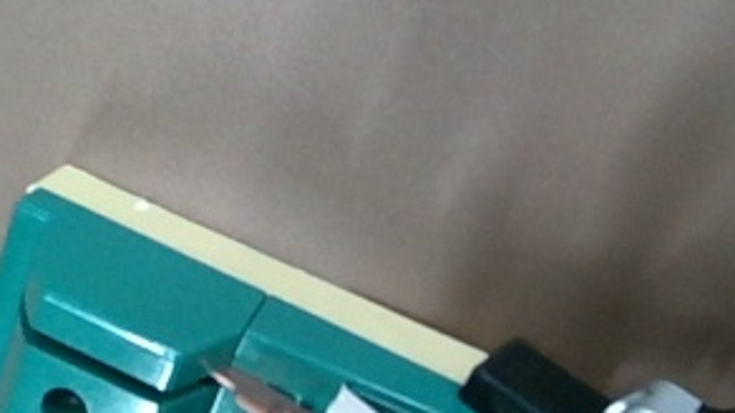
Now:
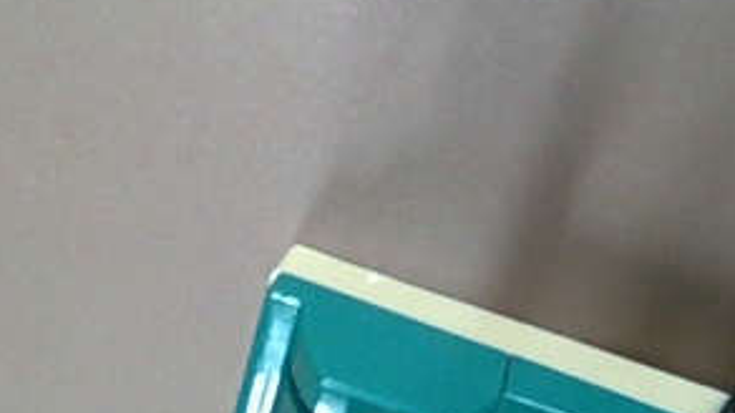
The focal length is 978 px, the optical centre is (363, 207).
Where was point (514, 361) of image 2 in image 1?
[269, 300]
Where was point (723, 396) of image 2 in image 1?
[481, 355]
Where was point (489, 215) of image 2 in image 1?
[267, 151]
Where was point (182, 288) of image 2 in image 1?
out of view
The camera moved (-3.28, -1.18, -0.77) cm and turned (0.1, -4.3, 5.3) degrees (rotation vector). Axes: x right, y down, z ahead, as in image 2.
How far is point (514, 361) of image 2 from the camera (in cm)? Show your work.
In image 1: (269, 300)
Lens distortion: small
Corrected for the turn = (269, 300) rotated by (-0.1, 4.3, -5.3) degrees = (352, 306)
Disparity in x = 352 − 514 = -162 px
Pixels from centre = 352 − 363 = -11 px
Depth = (focal length × move right − pixels from centre × move ahead) ÷ disparity = (978 × (-3.28) − (-11) × (-0.77)) ÷ (-162) = (-3207.84 − 8.47) ÷ (-162) = -3216.31 ÷ (-162) = 19.9 cm
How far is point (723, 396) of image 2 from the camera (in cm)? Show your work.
In image 1: (481, 355)
Lens distortion: small
Corrected for the turn = (481, 355) rotated by (-0.1, 4.3, -5.3) degrees = (570, 344)
Disparity in x = 570 − 723 = -153 px
Pixels from centre = 570 − 363 = 207 px
Depth = (focal length × move right − pixels from centre × move ahead) ÷ disparity = (978 × (-3.28) − 207 × (-0.77)) ÷ (-153) = (-3207.84 − (-159.39)) ÷ (-153) = -3048.45 ÷ (-153) = 19.9 cm
